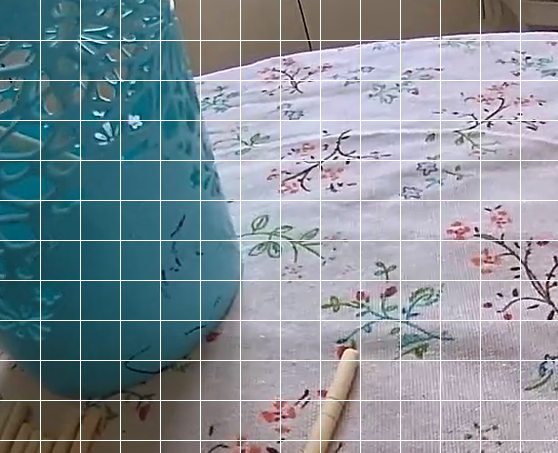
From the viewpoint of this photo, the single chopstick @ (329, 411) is 14.0 cm away.
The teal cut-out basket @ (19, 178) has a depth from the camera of 11.5 cm.
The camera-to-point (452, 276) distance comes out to 17.3 cm.
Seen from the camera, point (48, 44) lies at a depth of 10.5 cm.
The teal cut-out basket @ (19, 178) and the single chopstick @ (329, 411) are 10.6 cm apart.
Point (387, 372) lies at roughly 14.8 cm from the camera.
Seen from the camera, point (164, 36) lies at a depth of 14.0 cm.
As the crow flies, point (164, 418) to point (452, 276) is 11.1 cm.
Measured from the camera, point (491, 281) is 16.6 cm away.
